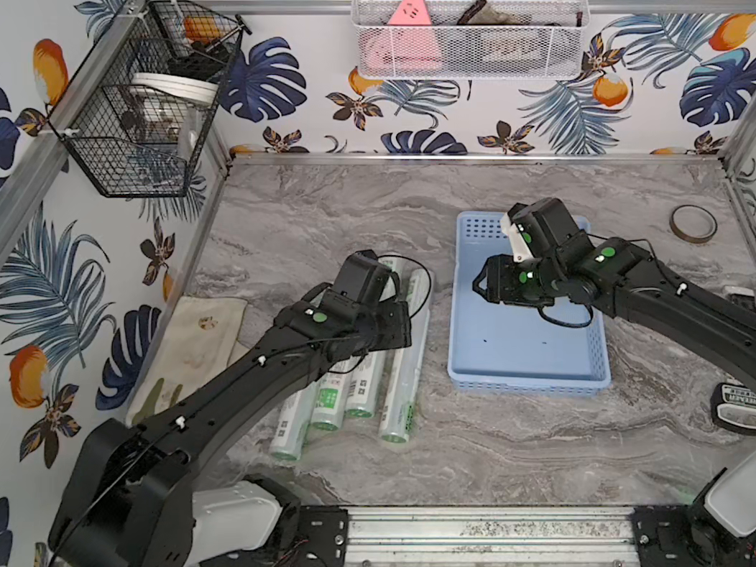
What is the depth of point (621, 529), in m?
0.77
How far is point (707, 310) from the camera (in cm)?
52.2
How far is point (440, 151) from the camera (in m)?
1.28
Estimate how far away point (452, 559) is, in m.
0.75
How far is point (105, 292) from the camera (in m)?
0.86
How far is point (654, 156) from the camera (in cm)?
128.4
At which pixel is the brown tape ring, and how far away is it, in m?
(684, 235), 1.102 m
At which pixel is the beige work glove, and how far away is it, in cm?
(200, 332), 96.6 cm
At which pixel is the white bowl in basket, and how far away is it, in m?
(191, 88), 0.816 m
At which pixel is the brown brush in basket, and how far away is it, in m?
(478, 13), 0.923 m
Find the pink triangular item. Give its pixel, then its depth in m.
(412, 8), 0.900 m
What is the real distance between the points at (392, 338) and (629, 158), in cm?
79.3
